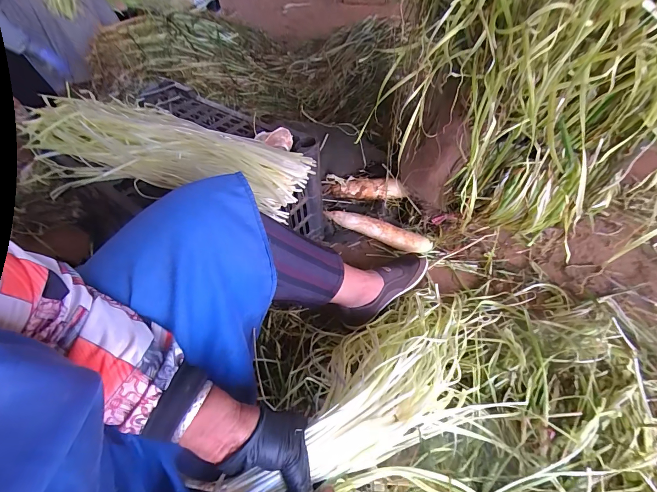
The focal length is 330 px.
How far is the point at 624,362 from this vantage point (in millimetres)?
639

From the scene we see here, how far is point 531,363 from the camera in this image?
0.633m

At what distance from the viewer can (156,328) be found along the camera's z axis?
34.4 cm

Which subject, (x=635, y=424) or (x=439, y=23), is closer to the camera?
(x=439, y=23)

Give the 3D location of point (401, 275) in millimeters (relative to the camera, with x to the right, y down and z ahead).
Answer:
(164, 66, 731)

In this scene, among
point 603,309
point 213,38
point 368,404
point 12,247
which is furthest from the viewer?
point 213,38

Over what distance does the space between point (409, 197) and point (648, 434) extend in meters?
0.659

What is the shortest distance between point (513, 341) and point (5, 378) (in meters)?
0.754

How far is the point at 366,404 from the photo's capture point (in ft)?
1.374

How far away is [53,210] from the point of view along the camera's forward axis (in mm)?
902

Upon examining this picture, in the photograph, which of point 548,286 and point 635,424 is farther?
point 548,286

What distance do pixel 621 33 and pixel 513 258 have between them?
0.541 m

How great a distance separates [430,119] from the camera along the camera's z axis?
68.3 cm

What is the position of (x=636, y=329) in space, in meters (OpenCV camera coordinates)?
(0.662, 0.179, 0.699)

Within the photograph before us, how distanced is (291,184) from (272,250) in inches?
6.09

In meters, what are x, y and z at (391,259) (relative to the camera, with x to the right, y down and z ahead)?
(0.157, 0.034, 0.815)

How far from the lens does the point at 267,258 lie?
0.454 metres

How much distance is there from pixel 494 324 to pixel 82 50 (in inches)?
61.22

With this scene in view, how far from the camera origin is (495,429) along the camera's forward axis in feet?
1.804

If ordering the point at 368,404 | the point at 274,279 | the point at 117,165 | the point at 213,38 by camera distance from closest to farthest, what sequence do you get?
the point at 368,404, the point at 274,279, the point at 117,165, the point at 213,38

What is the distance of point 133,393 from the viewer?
304 mm

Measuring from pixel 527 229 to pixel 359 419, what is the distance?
0.546 meters

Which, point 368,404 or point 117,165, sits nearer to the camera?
point 368,404
